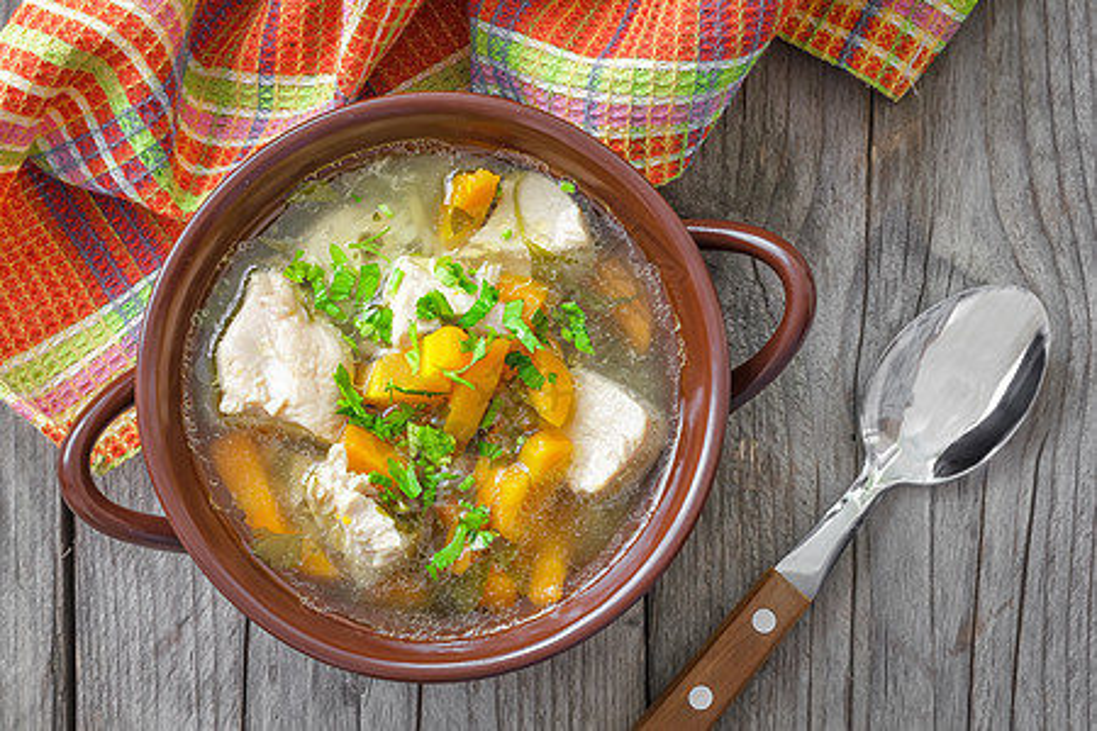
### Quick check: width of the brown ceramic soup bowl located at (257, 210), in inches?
6

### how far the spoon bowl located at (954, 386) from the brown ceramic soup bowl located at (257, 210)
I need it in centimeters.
21

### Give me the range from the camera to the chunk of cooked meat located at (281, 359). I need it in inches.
17

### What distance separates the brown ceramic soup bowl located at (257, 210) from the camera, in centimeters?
45

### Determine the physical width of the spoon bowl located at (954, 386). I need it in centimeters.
4

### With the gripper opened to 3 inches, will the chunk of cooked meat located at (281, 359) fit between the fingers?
yes

